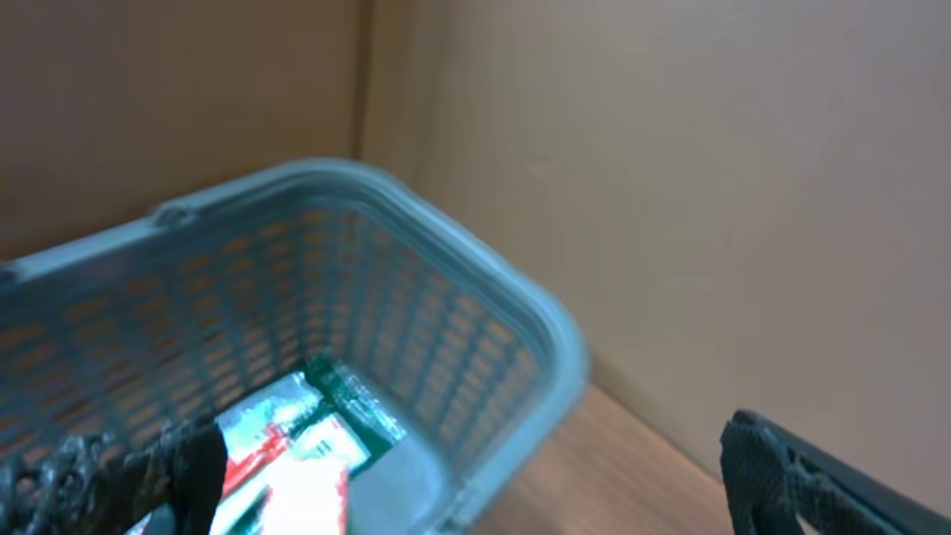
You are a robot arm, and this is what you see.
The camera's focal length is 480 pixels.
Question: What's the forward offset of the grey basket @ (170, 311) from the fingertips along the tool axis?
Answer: 25.0 cm.

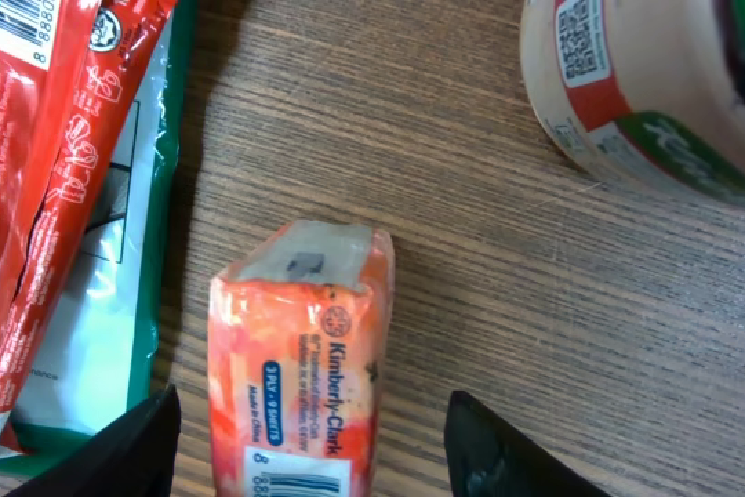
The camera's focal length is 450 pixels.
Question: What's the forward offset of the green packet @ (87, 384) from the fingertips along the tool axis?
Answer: 2.4 cm.

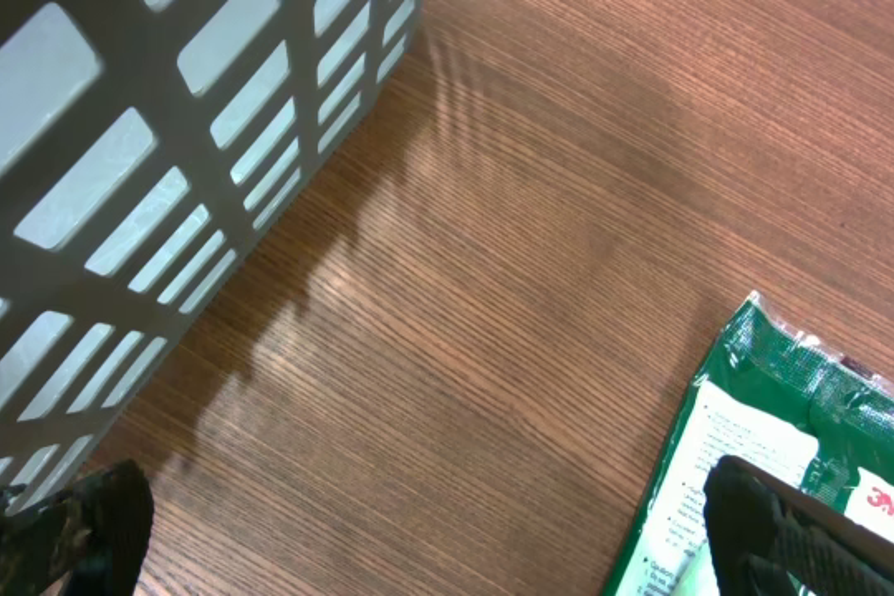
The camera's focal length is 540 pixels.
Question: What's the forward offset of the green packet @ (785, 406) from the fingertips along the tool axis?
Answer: 11.6 cm.

